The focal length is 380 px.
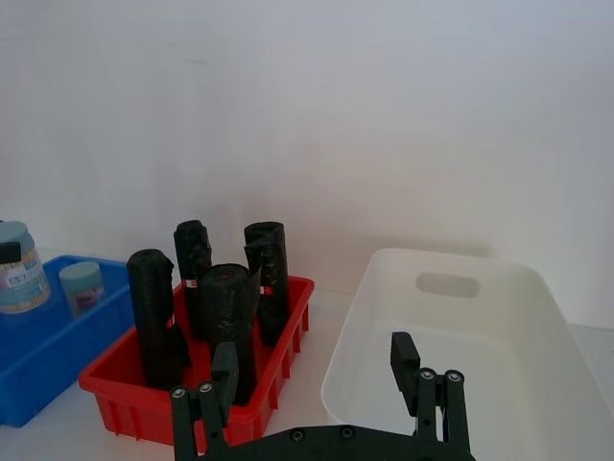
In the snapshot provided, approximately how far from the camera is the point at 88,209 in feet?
2.312

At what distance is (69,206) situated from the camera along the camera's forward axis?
2.345 ft

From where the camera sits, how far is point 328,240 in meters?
0.596

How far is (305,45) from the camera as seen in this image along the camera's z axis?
49.9 cm

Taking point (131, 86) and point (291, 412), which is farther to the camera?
point (131, 86)

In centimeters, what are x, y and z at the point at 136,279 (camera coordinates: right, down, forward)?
(-16.2, 4.7, 36.0)

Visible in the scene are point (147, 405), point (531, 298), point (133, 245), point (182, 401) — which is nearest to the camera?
point (182, 401)

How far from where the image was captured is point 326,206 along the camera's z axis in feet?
1.890

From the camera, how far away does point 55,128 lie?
656 mm

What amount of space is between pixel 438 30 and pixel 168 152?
0.434 m

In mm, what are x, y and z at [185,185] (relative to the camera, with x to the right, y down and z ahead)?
(-200, -75, 630)

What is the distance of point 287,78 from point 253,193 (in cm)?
18.1

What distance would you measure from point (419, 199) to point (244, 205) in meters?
0.273

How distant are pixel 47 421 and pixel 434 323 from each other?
464 millimetres

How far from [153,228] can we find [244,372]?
0.409m

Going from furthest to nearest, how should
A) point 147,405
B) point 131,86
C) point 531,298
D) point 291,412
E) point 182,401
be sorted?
point 131,86
point 531,298
point 291,412
point 147,405
point 182,401

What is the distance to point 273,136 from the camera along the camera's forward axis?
0.558 meters

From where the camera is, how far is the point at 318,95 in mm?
519

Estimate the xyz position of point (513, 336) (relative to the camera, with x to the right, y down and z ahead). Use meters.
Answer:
(0.258, 0.131, 0.464)

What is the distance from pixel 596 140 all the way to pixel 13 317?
2.568 feet

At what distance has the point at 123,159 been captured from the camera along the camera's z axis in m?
0.644

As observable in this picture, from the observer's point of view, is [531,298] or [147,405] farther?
[531,298]

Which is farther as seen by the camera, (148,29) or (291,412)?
(148,29)
